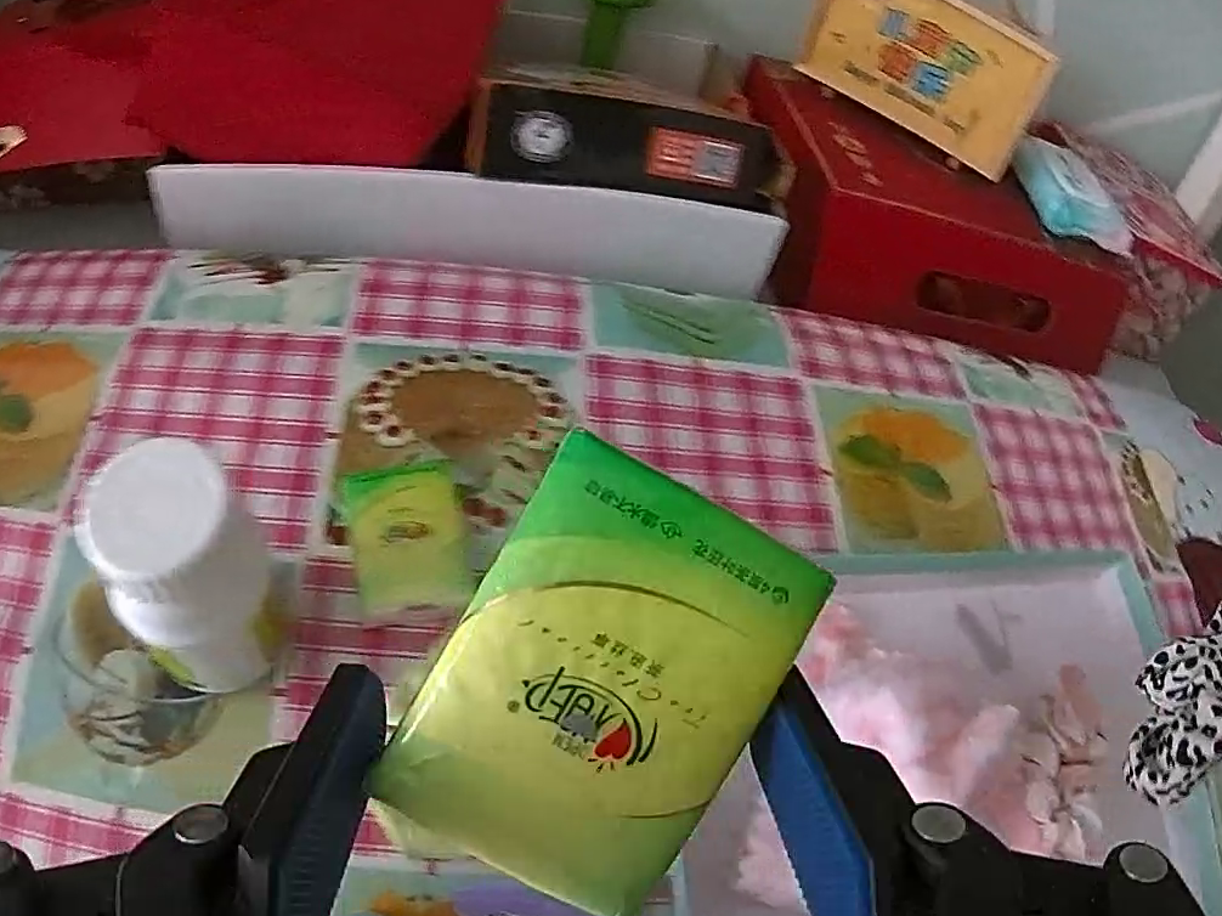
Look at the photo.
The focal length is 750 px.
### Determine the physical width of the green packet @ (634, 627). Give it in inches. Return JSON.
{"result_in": 2}

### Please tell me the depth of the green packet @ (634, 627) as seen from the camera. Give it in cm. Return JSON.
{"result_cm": 10}

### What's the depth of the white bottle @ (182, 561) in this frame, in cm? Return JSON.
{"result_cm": 19}

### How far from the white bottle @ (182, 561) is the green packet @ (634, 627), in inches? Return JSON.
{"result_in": 6}

